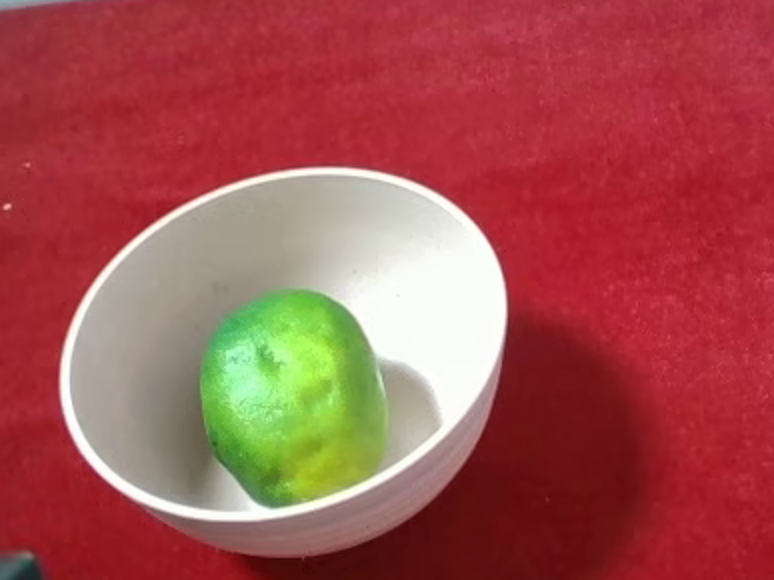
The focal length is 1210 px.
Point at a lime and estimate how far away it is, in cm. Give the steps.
Pixel: (293, 397)
Endpoints: (206, 426), (379, 368)
Size in pixels = sqrt((379 - 206)^2 + (426 - 368)^2) = 182 px
True size ≈ 6.1 cm
Distance = focal length * true size / size in pixels = 1210 * 6.1 / 182 = 40.6 cm
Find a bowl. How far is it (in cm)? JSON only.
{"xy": [435, 239], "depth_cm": 44.2}
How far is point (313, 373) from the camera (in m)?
0.41
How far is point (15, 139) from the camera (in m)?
0.59
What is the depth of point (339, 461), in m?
0.41
